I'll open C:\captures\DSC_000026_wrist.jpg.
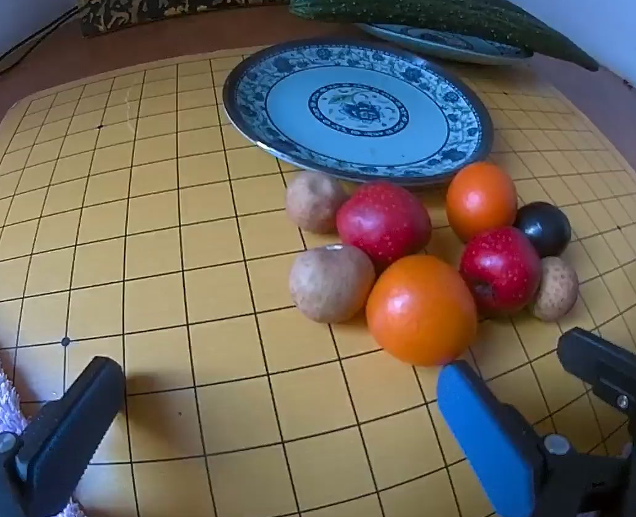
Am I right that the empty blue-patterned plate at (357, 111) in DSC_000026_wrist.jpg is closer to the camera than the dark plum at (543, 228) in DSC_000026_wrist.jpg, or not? no
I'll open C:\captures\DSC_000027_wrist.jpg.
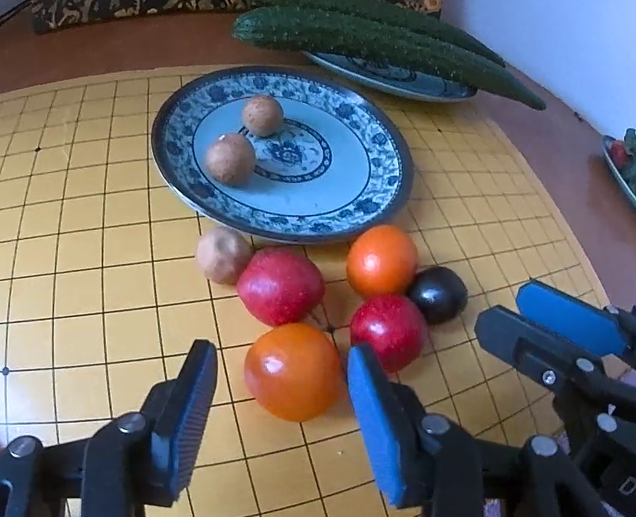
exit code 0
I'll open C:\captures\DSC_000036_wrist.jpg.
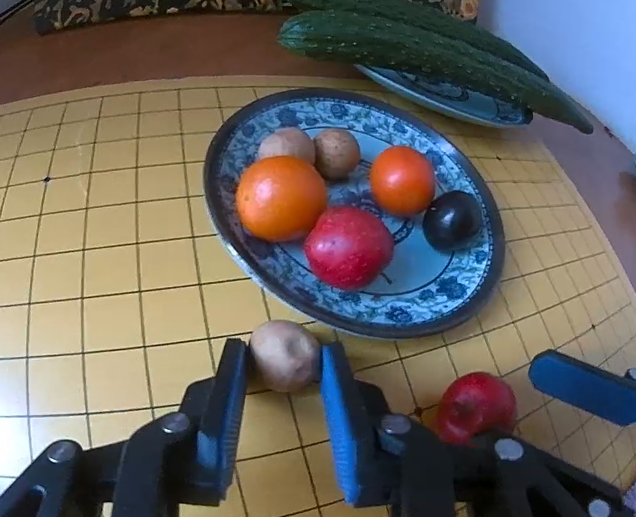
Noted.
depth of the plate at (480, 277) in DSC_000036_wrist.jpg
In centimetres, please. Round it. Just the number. 16
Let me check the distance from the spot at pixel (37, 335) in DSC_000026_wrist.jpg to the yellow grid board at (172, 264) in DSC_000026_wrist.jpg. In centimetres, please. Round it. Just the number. 6
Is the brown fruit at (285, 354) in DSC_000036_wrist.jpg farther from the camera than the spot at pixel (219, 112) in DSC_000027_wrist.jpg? no
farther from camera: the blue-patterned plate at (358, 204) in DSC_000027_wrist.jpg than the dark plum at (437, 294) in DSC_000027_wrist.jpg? yes
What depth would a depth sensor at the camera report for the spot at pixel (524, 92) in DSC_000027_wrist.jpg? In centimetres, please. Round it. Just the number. 29
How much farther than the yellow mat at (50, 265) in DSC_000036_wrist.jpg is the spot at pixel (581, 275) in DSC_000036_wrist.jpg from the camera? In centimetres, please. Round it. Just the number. 8
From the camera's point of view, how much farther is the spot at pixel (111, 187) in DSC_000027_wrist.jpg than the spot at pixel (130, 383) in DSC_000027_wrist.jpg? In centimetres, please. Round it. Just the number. 5
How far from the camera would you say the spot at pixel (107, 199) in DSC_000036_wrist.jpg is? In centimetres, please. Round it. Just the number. 15
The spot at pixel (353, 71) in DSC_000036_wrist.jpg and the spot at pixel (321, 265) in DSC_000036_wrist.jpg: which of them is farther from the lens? spot at pixel (353, 71) in DSC_000036_wrist.jpg
